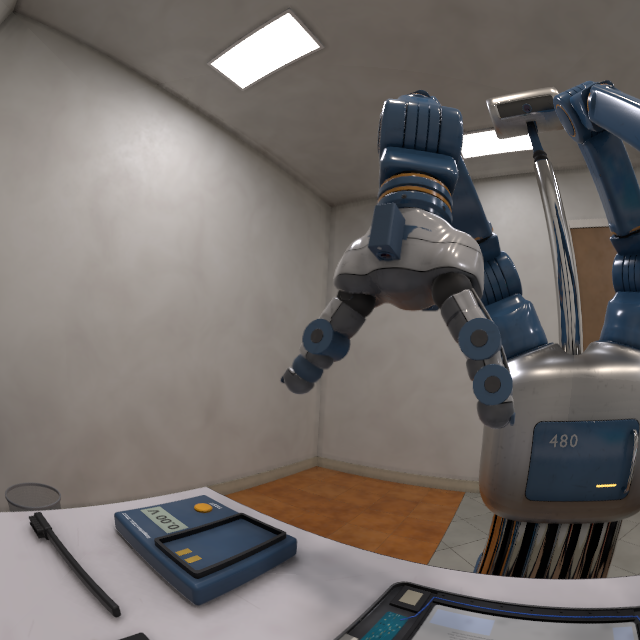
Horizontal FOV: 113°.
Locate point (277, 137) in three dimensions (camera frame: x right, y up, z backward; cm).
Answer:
(-32.1, 137.9, -217.3)

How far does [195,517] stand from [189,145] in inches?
85.58

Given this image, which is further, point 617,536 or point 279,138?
point 279,138

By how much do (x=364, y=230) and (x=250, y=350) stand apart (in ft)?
5.22

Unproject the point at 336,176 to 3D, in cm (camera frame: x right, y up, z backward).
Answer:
(14.6, 127.2, -268.4)

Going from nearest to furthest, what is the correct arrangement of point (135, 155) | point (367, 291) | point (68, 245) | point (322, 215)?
point (367, 291), point (68, 245), point (135, 155), point (322, 215)

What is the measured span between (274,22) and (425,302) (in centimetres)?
179.1

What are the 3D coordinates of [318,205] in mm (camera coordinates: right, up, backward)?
(-15, 1130, -3068)

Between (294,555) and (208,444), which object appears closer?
(294,555)

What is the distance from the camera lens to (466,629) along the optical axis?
0.12 m

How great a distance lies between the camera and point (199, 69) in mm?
1456

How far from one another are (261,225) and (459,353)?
1816 millimetres

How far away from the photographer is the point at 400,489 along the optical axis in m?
2.25

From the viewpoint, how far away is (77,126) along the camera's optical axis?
1154 millimetres

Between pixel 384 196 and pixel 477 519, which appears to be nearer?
pixel 384 196

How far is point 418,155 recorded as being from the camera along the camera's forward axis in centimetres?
22.5

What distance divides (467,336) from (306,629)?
0.20m

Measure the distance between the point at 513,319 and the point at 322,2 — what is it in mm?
1655

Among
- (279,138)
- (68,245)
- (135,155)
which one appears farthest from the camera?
(279,138)

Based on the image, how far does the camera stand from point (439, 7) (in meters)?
0.97

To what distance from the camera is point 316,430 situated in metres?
2.90

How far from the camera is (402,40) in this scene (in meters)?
1.23

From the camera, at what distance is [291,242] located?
8.841 feet
